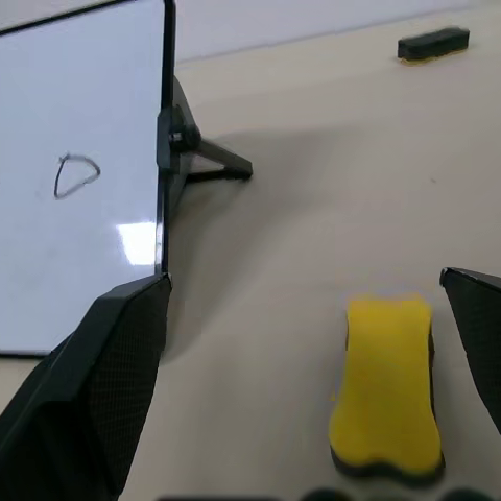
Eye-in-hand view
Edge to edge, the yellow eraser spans 32 mm.
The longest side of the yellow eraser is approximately 65 mm.
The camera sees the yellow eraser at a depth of 145 mm.
